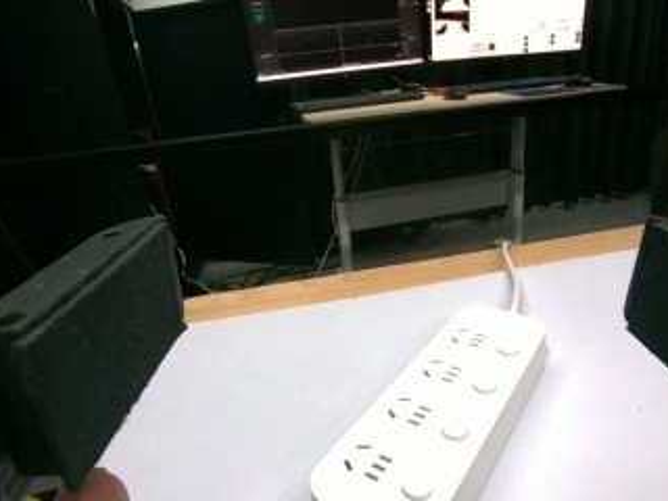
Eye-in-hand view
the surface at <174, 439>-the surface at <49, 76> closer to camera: the surface at <174, 439>
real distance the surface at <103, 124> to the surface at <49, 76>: 17.0 centimetres
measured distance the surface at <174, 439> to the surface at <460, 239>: 220.4 centimetres
